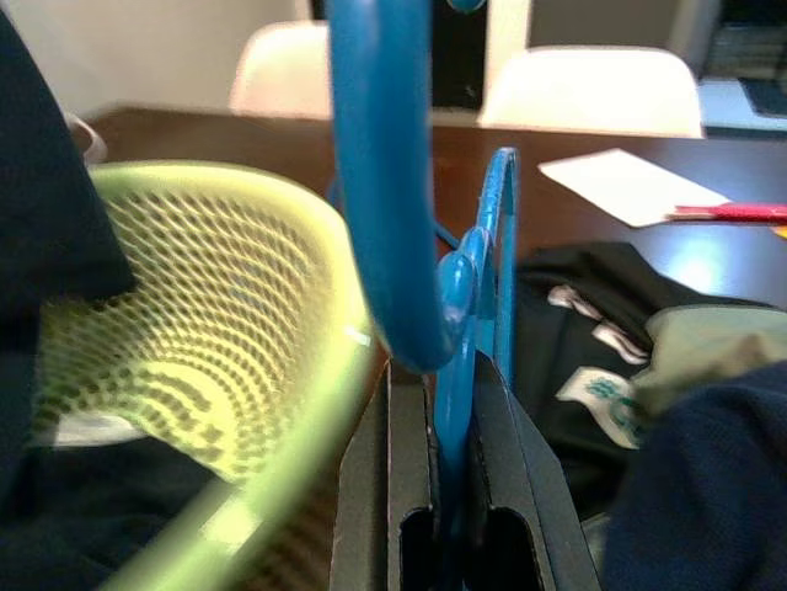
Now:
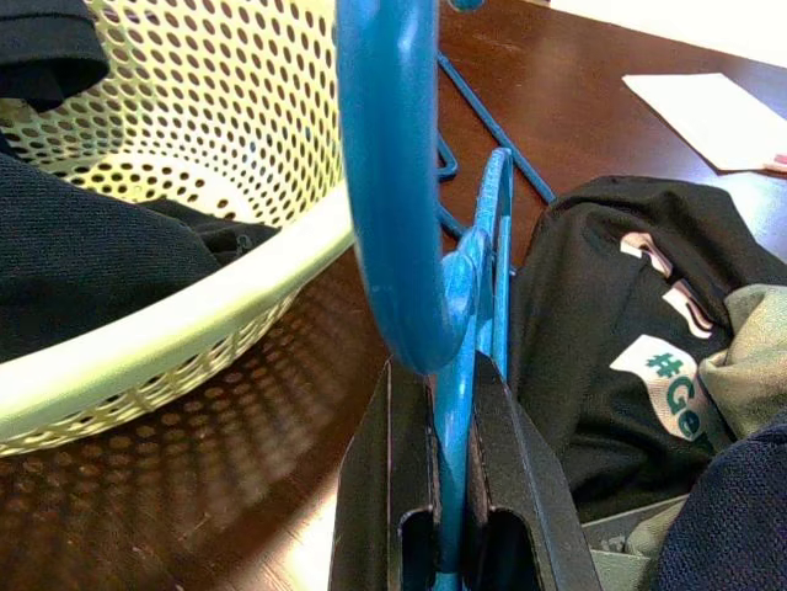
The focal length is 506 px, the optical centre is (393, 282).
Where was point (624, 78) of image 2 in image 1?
[539, 166]
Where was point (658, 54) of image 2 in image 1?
[566, 145]
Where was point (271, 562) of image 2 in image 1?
out of view
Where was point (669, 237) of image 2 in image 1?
[590, 286]
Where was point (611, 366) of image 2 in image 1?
[555, 397]
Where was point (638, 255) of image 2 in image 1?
[566, 305]
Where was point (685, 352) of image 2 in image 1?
[619, 377]
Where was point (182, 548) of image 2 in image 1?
out of view
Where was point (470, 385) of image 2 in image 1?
on the gripper
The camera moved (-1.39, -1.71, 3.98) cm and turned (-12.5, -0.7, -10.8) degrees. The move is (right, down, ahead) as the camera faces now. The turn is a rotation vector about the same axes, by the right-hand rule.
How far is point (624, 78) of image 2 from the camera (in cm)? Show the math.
Match in image 1: (539, 166)
Lens distortion: small
Corrected for the turn = (539, 166) rotated by (12.5, 0.7, 10.8) degrees = (588, 75)
Shift in x = 588 - 624 = -36 px
Pixels from centre = 588 - 393 = 195 px
Depth = (focal length × move right - pixels from centre × move ahead) / shift = (506 × (-1.39) - 195 × 3.98) / (-36) = (-703.34 - 776.1) / (-36) = -1479.44 / (-36) = 41.1 cm
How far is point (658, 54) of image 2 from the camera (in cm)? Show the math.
Match in image 1: (566, 145)
Lens distortion: small
Corrected for the turn = (566, 145) rotated by (12.5, 0.7, 10.8) degrees = (623, 57)
Shift in x = 623 - 658 = -35 px
Pixels from centre = 623 - 393 = 230 px
Depth = (focal length × move right - pixels from centre × move ahead) / shift = (506 × (-1.39) - 230 × 3.98) / (-35) = (-703.34 - 915.4) / (-35) = -1618.74 / (-35) = 46.2 cm
